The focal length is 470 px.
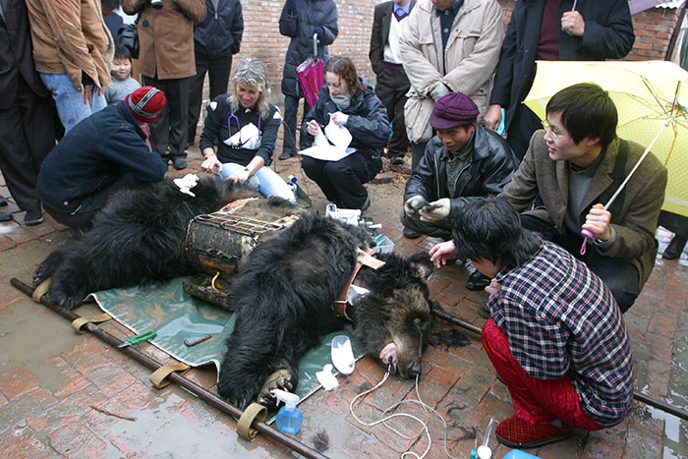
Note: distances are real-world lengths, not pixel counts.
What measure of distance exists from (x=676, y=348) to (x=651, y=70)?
2096 millimetres

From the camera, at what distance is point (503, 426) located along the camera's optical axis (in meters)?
2.62

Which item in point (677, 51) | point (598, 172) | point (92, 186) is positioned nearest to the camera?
point (598, 172)

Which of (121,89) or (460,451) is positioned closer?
(460,451)

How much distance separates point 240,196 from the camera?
4035 mm

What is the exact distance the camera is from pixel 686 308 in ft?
13.6

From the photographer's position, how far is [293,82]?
6.96m

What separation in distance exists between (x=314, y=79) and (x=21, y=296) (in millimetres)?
4586

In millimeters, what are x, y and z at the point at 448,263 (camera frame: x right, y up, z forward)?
(1032, -339, 4629)

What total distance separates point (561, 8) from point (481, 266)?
3.17 metres

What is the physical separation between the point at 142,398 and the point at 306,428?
96cm

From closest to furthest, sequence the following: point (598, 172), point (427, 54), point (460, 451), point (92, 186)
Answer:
1. point (460, 451)
2. point (598, 172)
3. point (92, 186)
4. point (427, 54)

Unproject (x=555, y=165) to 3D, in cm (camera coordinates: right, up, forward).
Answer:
(149, 45, 330)

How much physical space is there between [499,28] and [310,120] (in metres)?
2.20

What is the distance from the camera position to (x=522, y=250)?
7.88ft

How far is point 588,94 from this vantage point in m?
2.75

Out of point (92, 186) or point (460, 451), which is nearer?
point (460, 451)

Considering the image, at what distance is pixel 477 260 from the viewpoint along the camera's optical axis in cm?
253

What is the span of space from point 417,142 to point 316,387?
3166 millimetres

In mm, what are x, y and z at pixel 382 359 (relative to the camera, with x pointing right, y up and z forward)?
(247, -824, 2982)

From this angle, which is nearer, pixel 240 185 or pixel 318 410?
pixel 318 410

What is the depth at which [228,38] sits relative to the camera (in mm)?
6789

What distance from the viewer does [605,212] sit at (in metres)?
2.63
